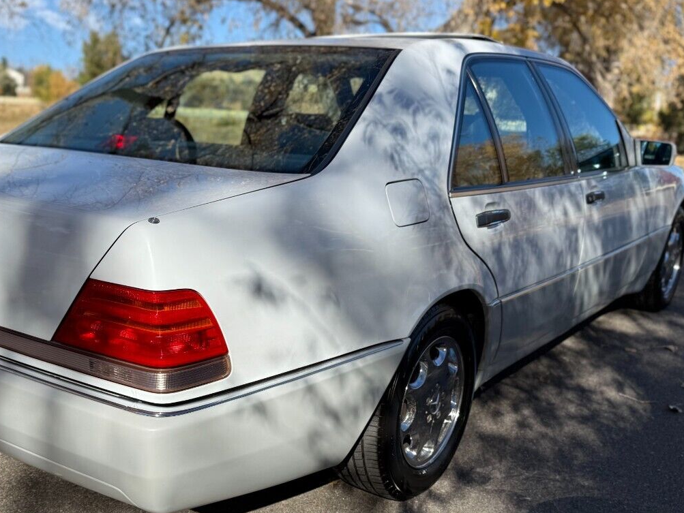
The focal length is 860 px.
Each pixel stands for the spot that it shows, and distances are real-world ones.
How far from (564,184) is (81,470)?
270 cm

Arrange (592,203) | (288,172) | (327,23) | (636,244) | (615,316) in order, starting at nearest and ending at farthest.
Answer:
(288,172)
(592,203)
(636,244)
(615,316)
(327,23)

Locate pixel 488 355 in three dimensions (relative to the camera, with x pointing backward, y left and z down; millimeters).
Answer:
(-3589, -603, 411)

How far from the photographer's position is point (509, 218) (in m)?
3.59

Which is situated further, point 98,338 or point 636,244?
point 636,244

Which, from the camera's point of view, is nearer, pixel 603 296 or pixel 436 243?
pixel 436 243

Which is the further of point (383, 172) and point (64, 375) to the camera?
point (383, 172)

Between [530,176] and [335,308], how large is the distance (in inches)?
62.8

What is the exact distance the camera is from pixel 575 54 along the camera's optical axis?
26.0 m

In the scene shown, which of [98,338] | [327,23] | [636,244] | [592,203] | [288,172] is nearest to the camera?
[98,338]

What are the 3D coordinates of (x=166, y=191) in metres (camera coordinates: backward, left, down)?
(-2.54, 0.52, -0.19)

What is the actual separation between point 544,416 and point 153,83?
2.45 m

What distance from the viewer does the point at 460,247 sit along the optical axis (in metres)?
3.22

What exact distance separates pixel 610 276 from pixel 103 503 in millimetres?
3085

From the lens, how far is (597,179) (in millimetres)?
4569

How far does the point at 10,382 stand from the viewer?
2.40 metres

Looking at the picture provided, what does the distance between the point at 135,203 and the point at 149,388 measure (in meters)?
0.53

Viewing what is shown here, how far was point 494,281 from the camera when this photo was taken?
136 inches

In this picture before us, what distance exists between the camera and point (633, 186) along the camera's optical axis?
16.9 ft

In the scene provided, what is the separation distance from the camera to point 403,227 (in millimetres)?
2914

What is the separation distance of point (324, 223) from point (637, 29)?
765 inches

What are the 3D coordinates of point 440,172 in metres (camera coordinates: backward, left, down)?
(-3.20, -0.35, -0.31)

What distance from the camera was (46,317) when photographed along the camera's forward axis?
2362mm
